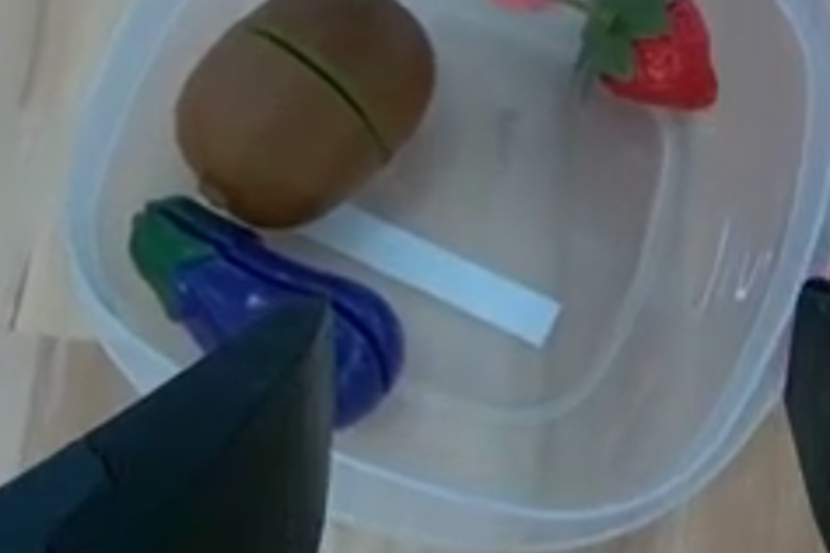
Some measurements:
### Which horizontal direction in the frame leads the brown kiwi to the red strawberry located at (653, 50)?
right

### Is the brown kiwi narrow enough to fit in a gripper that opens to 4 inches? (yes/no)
yes

